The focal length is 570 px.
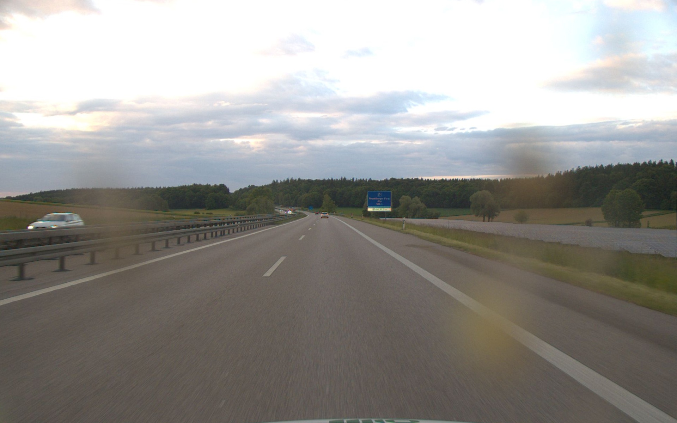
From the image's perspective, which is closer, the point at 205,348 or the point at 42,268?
the point at 205,348

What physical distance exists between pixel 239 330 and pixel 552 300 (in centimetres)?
562

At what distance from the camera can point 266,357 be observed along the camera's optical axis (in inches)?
234

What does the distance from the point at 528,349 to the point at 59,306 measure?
23.1 ft

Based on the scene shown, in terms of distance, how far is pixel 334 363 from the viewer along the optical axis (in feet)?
19.4

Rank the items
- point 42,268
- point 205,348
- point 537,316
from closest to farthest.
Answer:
point 205,348, point 537,316, point 42,268

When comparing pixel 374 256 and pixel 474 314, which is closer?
pixel 474 314

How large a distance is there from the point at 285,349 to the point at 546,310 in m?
4.66

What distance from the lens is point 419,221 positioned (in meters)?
48.1

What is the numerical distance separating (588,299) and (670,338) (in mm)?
3094

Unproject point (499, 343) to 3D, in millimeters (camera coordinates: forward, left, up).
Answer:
(6630, -1809, -1507)

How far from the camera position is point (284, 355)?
20.0 ft

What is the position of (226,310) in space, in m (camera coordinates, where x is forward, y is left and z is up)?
(8.77, 1.81, -1.50)

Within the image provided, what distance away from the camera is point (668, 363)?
586cm

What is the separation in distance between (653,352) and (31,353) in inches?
265

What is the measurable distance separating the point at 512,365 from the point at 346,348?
179 centimetres

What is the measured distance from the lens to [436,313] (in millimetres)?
8598

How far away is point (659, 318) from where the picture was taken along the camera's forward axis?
8347 millimetres

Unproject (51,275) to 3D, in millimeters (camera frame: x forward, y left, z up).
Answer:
(14163, 7270, -1588)

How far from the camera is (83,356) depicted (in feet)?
19.6

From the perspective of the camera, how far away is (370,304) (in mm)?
9368

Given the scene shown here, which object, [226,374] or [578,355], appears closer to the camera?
[226,374]

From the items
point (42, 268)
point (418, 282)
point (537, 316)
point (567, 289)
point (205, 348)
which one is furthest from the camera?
point (42, 268)
